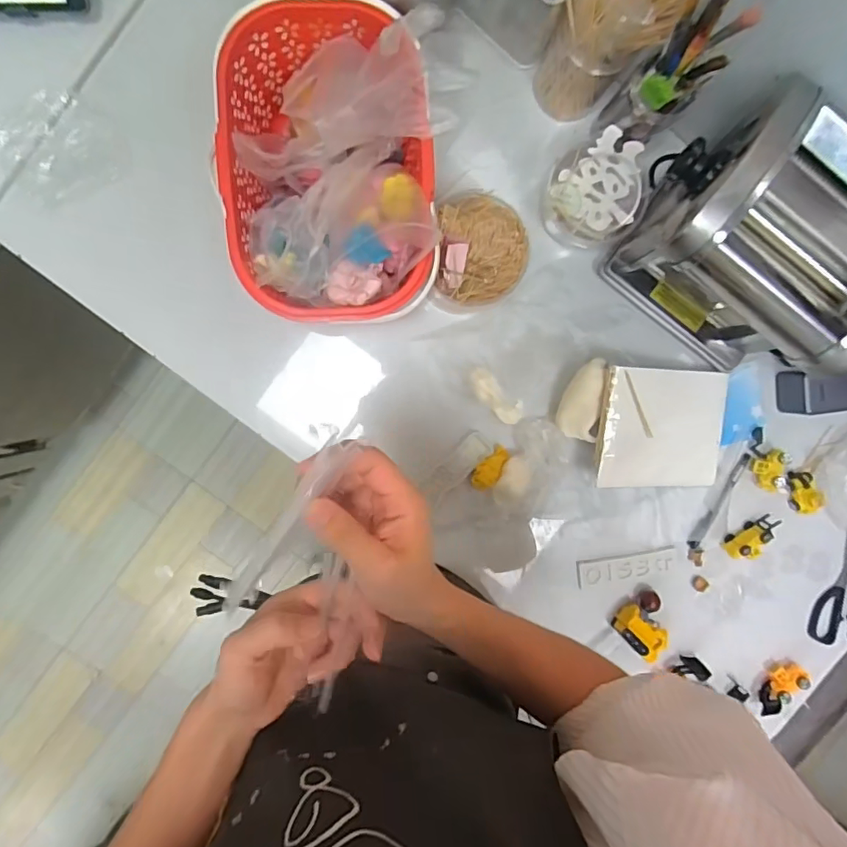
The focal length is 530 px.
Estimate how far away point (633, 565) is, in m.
0.684
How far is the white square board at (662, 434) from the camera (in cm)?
65.1
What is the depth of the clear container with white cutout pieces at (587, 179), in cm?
61.8
